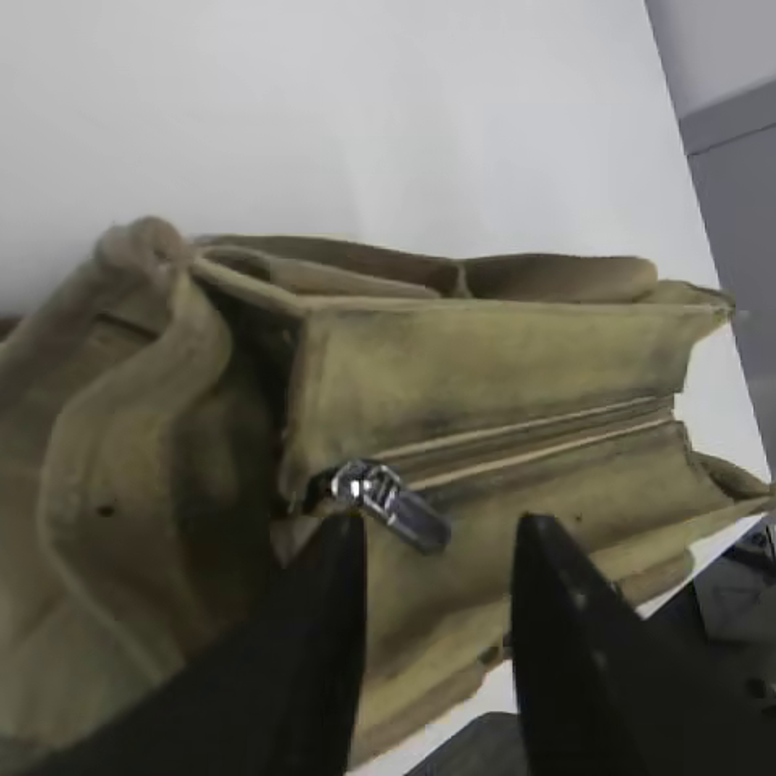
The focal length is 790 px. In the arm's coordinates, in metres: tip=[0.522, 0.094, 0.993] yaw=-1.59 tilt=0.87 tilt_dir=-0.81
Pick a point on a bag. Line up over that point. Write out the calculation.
Bag: at (125, 451)
Where the gripper would land: (269, 576)
Gap right in the image ≈ -0.028 m
Gap up in the image ≈ 0.023 m
Image right, in the arm's axes = (cos(yaw), sin(yaw)) = (cos(-1.59), sin(-1.59)) = (-0.019, -1.000)
Image up, in the arm's axes = (-sin(yaw), cos(yaw)) = (1.000, -0.019)
Move = gap right * image right + gap up * image up = -0.028 * (-0.019, -1.000) + 0.023 * (1.000, -0.019) = (0.024, 0.028) m
New position = tip + move = (0.522, 0.094) + (0.024, 0.028) = (0.546, 0.122) m
Distance to move = sqrt(0.024^2 + 0.028^2) = 0.037 m
Lined up already (within 0.02 m)? 0.037 >= 0.02, so no
